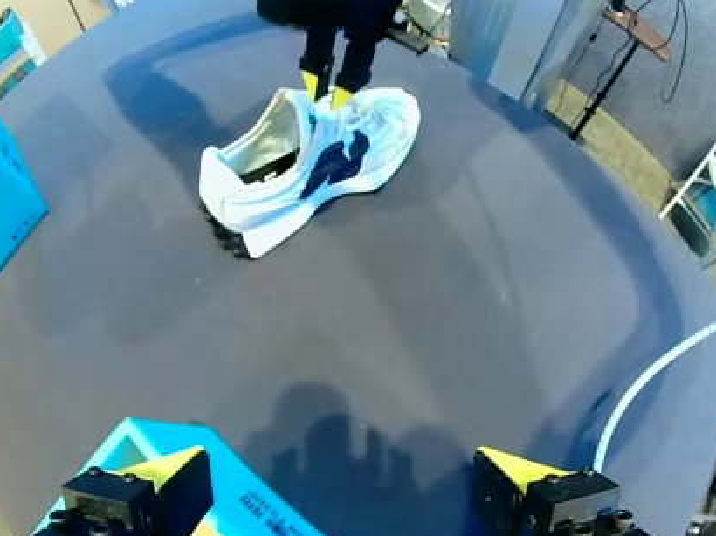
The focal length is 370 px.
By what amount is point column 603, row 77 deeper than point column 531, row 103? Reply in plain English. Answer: Looks like 33.0 inches.
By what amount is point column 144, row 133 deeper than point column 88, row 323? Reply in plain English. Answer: Looks like 5.0 inches.
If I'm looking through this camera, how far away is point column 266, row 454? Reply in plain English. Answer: About 11.8 inches from the camera.
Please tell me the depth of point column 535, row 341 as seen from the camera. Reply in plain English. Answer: I'd estimate 14.3 inches.
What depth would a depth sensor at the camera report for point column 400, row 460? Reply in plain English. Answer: 12.0 inches.
